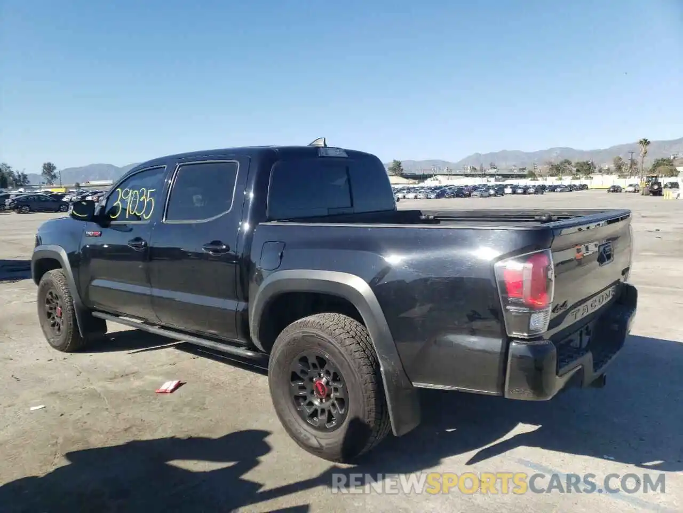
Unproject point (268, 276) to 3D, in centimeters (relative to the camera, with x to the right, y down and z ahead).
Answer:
(-47, 13, 333)

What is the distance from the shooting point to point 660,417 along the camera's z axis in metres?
3.70

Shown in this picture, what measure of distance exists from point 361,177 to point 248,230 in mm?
1350

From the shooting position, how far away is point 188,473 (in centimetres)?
307

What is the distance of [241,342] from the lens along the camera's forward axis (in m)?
3.73

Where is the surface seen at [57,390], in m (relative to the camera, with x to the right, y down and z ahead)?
(-2.39, 1.13, 4.36)

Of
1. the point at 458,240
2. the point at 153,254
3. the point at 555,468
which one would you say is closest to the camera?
the point at 458,240

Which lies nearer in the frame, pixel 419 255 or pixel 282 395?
pixel 419 255

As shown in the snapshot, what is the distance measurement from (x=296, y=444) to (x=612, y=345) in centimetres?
219

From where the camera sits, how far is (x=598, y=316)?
3354 mm

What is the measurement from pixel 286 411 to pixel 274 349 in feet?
1.34

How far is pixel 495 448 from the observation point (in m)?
3.33

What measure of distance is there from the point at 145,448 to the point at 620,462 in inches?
117

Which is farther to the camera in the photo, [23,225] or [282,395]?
[23,225]

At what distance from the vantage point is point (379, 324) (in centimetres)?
285

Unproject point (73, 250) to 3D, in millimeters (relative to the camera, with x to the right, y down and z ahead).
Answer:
(-2627, -55, 5074)

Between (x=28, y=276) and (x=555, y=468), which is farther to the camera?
(x=28, y=276)

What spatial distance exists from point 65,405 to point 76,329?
134 centimetres

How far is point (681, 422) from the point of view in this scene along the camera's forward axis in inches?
142

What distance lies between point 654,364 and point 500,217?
6.75 feet

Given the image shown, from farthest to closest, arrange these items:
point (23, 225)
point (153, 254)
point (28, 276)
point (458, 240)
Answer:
1. point (23, 225)
2. point (28, 276)
3. point (153, 254)
4. point (458, 240)

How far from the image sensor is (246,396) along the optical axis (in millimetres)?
4176

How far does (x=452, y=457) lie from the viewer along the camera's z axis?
3230mm
